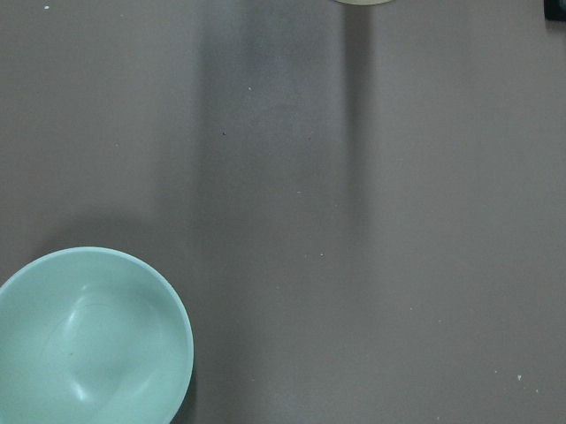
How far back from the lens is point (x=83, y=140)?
Around 32.5 centimeters.
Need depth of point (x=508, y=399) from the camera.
31.8 centimeters.
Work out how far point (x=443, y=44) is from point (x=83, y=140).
Straight line: 31.1 centimeters.
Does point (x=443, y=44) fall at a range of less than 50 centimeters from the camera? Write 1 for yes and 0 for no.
1
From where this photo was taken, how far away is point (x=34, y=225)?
Estimated at 31.5 centimeters.
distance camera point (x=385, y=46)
34.8 centimeters.
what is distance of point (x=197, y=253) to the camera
Looks like 31.9 centimeters.
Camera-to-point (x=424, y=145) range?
About 33.9 centimeters.
